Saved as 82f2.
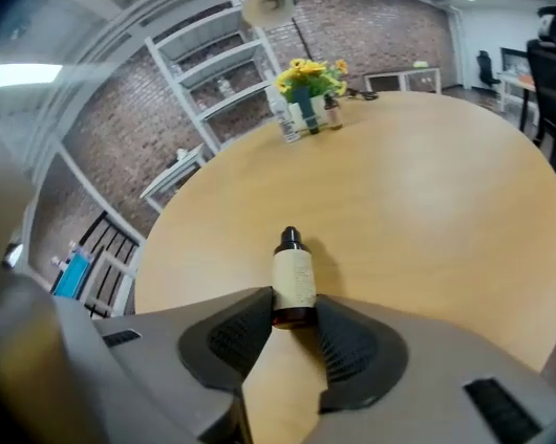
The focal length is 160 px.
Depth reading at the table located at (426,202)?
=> Around 0.117 metres.
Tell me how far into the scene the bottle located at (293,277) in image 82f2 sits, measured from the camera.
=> Around 0.108 metres.
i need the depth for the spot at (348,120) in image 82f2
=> Around 0.341 metres.
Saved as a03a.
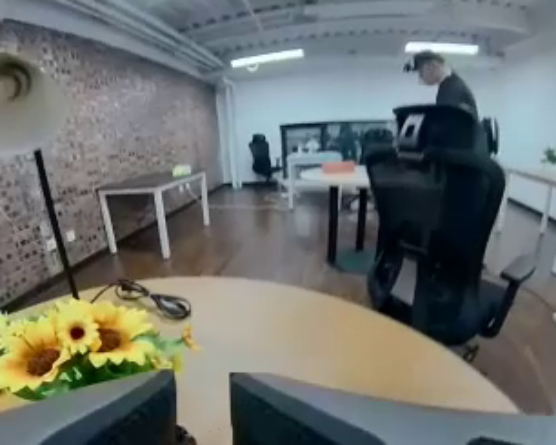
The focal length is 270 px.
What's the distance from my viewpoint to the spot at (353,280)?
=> Around 2.236 metres.
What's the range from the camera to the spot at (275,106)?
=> Around 5.511 metres.
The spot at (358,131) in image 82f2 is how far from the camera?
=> Around 0.276 metres.
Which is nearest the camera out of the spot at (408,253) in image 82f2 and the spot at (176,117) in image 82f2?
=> The spot at (408,253) in image 82f2.
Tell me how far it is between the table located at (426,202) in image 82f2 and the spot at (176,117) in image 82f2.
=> Around 2.554 metres.
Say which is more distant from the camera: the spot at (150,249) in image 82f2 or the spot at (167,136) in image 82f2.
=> The spot at (167,136) in image 82f2.
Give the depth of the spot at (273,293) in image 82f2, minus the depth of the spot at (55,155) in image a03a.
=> -1.773 metres.
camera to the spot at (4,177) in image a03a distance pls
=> Around 1.389 metres.
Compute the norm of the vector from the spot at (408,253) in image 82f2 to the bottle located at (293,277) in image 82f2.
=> Around 0.094 metres.
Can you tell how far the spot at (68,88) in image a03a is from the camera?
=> Around 1.967 metres.
